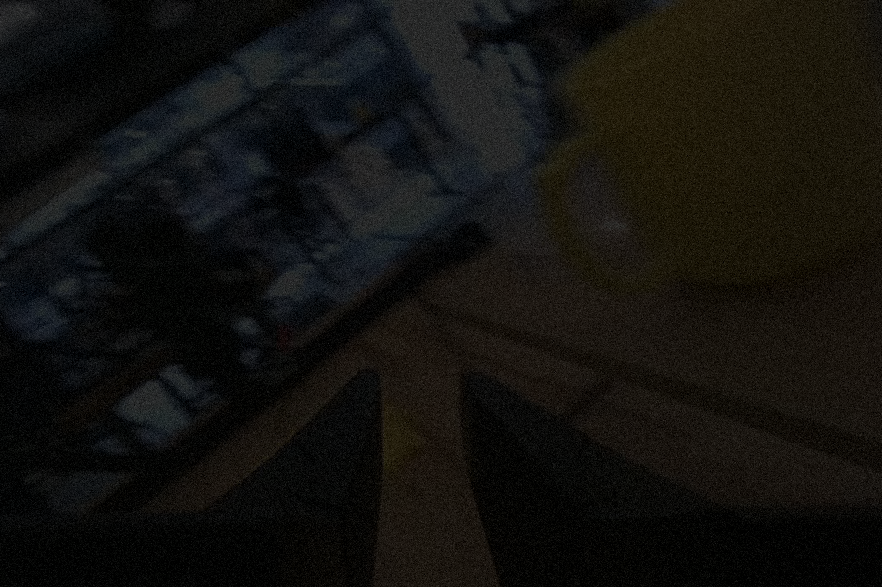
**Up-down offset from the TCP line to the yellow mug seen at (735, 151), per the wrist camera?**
In end-effector coordinates, the vertical delta from the gripper's pointing axis to the yellow mug seen at (735, 151) is 4.1 centimetres up.

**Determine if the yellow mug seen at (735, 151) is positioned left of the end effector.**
No

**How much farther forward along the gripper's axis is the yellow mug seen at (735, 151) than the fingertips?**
The forward distance from the fingertips along the approach axis to the yellow mug seen at (735, 151) is 6.6 centimetres.

